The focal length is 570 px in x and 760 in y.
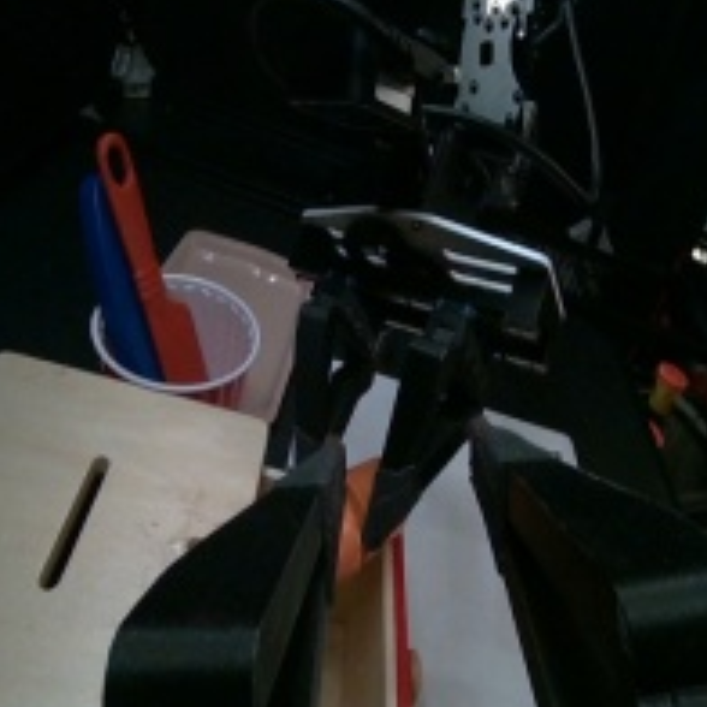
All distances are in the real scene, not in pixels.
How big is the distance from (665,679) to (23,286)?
1.851ft

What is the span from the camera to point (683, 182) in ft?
2.439

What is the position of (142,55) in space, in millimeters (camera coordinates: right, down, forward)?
(-293, -312, 814)

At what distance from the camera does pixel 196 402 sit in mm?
316

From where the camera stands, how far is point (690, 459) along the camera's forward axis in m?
0.874

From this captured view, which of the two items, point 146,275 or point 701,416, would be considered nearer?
point 146,275

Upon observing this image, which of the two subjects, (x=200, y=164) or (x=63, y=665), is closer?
(x=63, y=665)

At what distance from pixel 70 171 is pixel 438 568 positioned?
1.729 ft

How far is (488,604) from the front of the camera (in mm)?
397

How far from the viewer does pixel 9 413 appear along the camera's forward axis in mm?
285

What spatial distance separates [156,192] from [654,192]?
66.1cm

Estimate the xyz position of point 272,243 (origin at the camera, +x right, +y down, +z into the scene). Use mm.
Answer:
(-93, -96, 672)

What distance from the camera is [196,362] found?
1.322 ft

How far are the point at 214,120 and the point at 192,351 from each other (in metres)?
0.501

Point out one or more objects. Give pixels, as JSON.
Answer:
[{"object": "drawer", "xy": [376, 625]}]

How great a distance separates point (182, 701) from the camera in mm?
70

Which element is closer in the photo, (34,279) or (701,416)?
(34,279)

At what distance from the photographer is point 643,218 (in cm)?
78.8
